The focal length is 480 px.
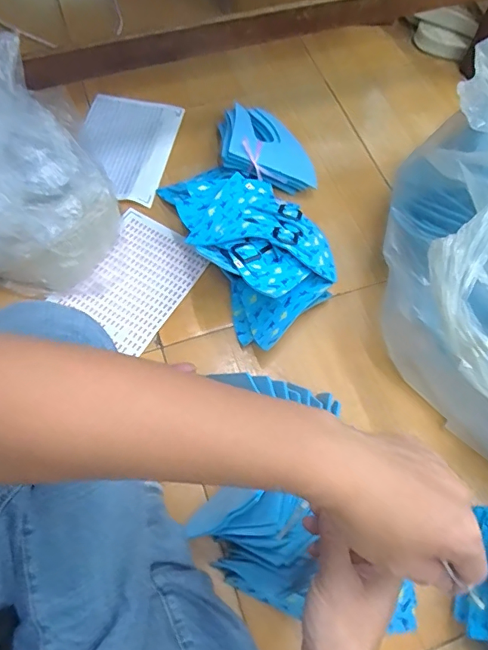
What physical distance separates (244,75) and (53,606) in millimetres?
787

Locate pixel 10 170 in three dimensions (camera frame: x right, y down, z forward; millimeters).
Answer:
(-269, -178, 549)

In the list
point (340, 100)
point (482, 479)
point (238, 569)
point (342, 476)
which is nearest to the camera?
point (342, 476)

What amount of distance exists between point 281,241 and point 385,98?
436mm

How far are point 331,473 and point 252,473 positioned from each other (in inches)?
1.68

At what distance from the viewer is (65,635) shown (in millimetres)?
383

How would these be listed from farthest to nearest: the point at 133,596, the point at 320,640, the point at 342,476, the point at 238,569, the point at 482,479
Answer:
the point at 482,479, the point at 238,569, the point at 133,596, the point at 320,640, the point at 342,476

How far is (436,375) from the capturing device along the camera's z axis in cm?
57.5

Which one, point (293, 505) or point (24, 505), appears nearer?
point (24, 505)

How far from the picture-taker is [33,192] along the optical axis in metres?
0.57

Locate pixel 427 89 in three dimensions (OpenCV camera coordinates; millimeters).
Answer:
(330, -424, 858)

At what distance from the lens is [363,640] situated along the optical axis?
0.31 metres

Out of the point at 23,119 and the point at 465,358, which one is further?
the point at 23,119

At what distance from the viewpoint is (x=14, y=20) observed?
971 millimetres

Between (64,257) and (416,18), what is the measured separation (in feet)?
2.52

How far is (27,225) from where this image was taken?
582 mm

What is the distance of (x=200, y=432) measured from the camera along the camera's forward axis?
23.3 cm

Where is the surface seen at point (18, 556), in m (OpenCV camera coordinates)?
(-0.177, 0.182, 0.374)

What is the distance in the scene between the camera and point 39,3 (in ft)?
3.19

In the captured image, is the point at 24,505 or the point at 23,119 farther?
the point at 23,119

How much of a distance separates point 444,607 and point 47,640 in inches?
15.12

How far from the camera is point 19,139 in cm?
54.0

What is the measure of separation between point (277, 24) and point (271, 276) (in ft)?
1.12
